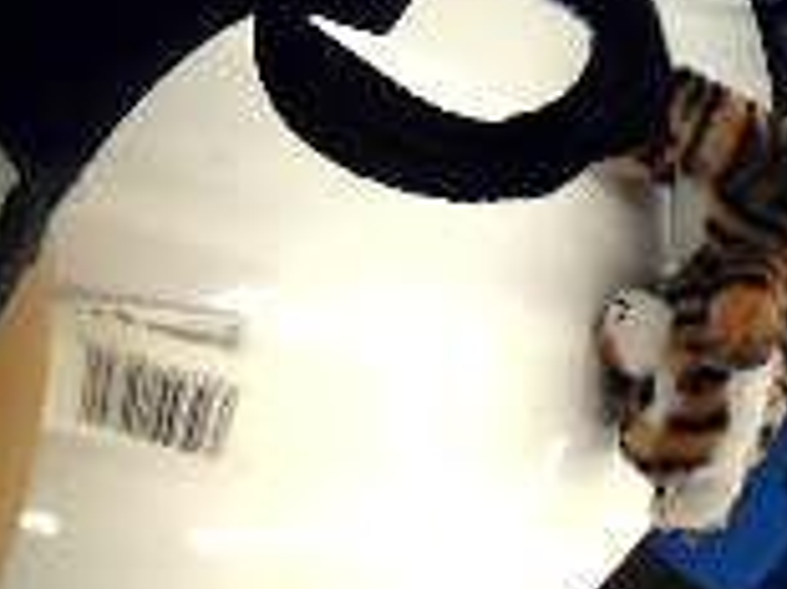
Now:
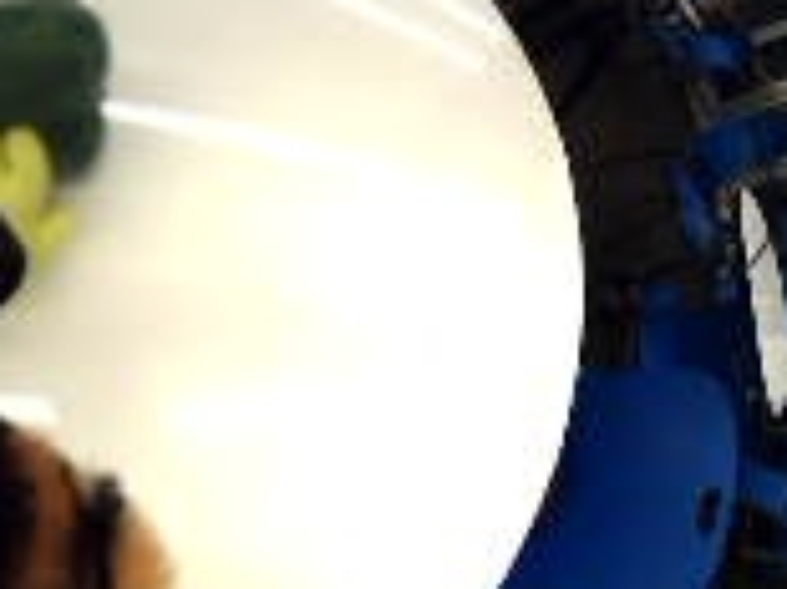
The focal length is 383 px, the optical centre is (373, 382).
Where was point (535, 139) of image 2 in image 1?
[755, 46]
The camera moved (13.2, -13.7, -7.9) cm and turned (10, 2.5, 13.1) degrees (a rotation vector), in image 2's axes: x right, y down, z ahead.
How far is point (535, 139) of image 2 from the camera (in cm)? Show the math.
Match in image 1: (755, 46)
Lens distortion: too large to triangulate
Depth by eye: about 32.9 cm
